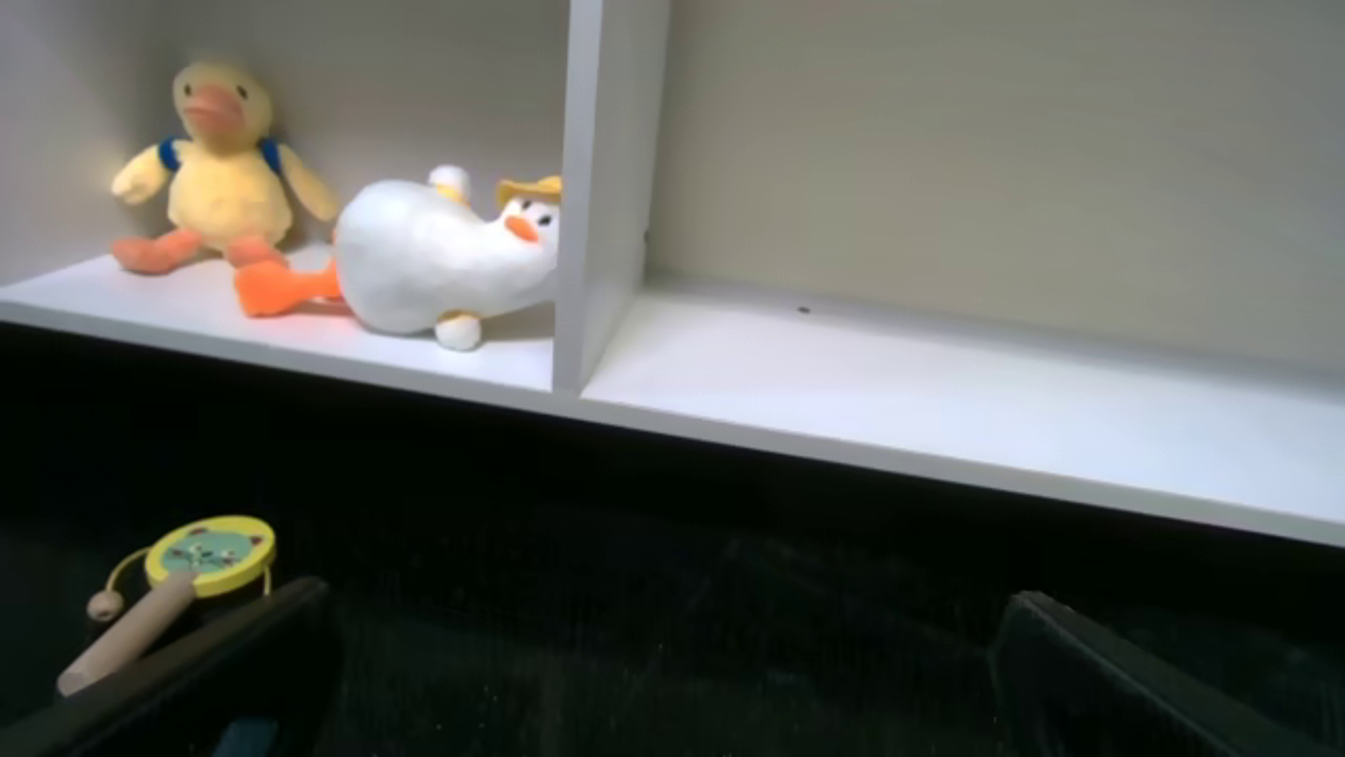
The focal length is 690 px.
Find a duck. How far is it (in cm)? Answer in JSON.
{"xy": [225, 167], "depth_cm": 40.0}
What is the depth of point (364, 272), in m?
0.336
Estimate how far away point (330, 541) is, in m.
0.348
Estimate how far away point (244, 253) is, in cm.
39.3
